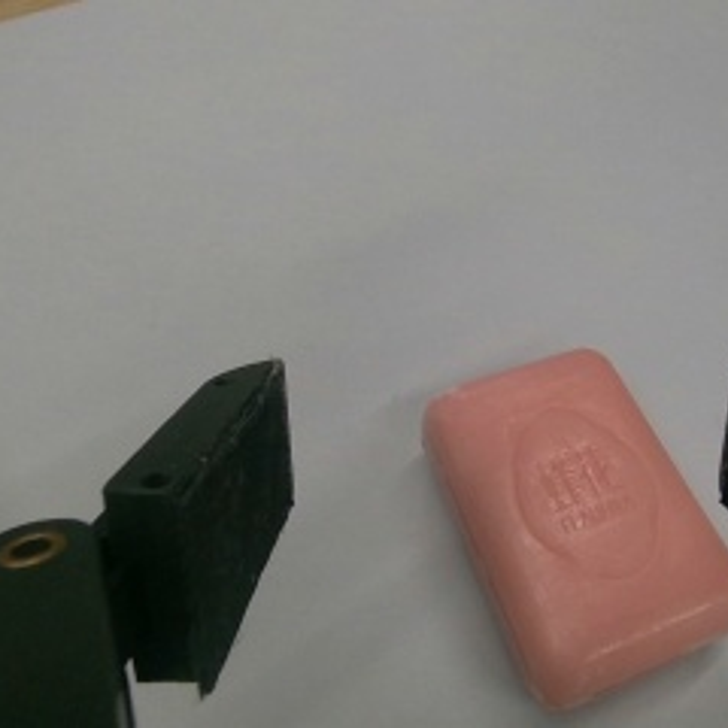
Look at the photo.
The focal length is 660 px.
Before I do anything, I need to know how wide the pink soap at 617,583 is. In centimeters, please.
5.2 centimeters
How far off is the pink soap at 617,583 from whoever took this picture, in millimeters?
142 millimeters
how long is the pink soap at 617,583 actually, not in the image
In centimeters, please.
7.5 centimeters
